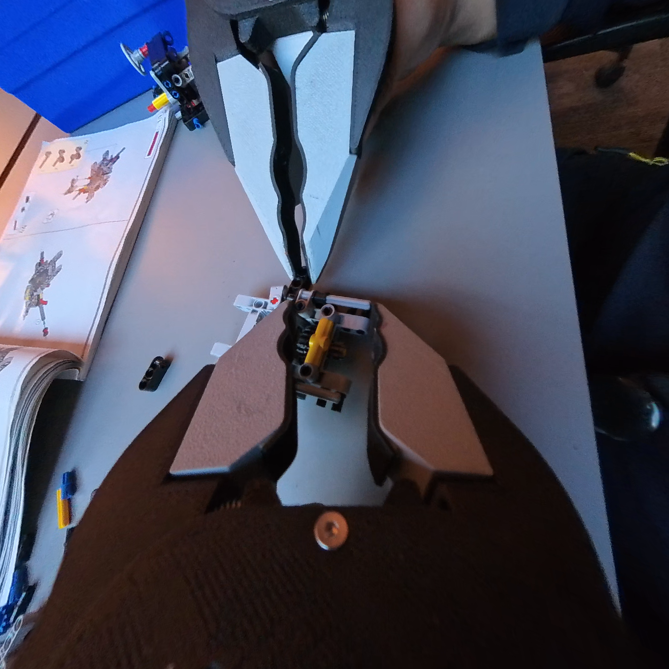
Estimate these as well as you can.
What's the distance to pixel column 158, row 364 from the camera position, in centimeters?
18.6 cm, roughly.

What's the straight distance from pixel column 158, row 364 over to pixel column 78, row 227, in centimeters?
Somewhere around 18.9 cm.

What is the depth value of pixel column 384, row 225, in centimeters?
It's 17.7 cm away.

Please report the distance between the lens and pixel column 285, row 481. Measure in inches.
It's roughly 5.8 in from the lens.

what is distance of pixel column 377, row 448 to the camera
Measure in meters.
Pixel column 377, row 448 sits about 0.073 m away.

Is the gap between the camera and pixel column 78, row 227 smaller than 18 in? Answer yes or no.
Yes

